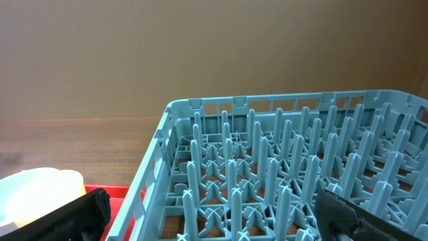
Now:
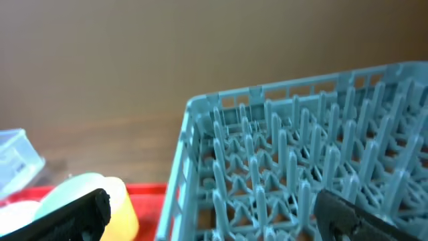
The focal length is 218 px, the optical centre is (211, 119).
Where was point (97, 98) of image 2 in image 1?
[71, 93]
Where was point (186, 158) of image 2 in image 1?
[159, 157]
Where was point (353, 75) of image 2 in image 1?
[335, 95]
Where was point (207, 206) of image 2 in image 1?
[176, 213]
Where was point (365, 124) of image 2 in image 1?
[345, 142]
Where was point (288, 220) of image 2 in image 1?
[264, 233]
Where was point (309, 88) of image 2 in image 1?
[293, 102]
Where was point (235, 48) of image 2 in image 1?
[223, 58]
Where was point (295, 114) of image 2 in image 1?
[277, 128]
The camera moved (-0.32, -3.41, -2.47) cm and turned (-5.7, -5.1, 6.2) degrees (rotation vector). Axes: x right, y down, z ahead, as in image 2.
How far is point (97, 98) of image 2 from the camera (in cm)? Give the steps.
Match in image 1: (71, 93)
Lens distortion: small
Without the rotation = (71, 93) rotated by (5.7, 5.1, -6.2) degrees = (92, 86)
Parallax in y = 86 − 98 = -12 px
Pixels from centre = 86 − 119 = -33 px
Depth = (focal length × move down − pixels from centre × move ahead) / parallax = (218 × (-3.41) − (-33) × (-2.47)) / (-12) = (-743.38 − 81.51) / (-12) = -824.89 / (-12) = 68.7 cm
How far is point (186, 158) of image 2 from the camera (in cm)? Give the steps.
Match in image 1: (159, 157)
Lens distortion: small
Without the rotation = (159, 157) rotated by (5.7, 5.1, -6.2) degrees = (183, 139)
Parallax in y = 139 − 158 = -19 px
Pixels from centre = 139 − 119 = 20 px
Depth = (focal length × move down − pixels from centre × move ahead) / parallax = (218 × (-3.41) − 20 × (-2.47)) / (-19) = (-743.38 − (-49.4)) / (-19) = -693.98 / (-19) = 36.5 cm
